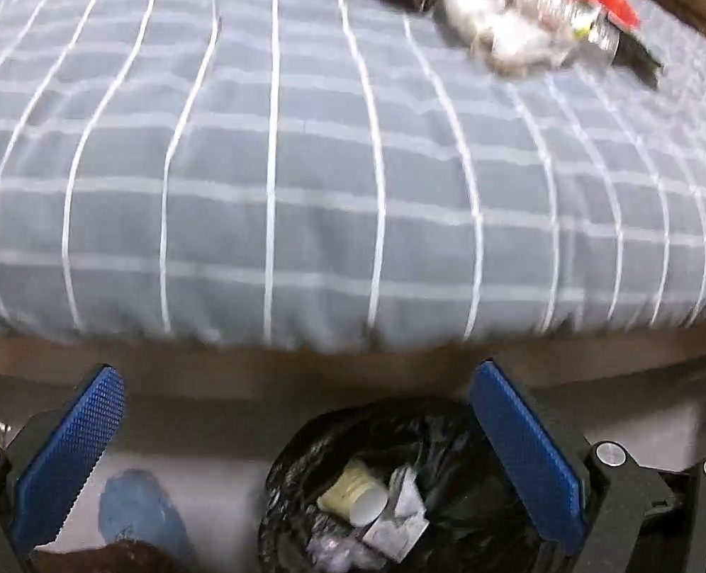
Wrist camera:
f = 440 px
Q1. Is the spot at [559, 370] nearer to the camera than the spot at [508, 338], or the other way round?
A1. The spot at [508, 338].

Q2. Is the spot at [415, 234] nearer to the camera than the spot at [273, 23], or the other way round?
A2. The spot at [415, 234].

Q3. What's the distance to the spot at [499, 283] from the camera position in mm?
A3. Approximately 207 millimetres.

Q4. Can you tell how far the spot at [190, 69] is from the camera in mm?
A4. Approximately 210 millimetres.

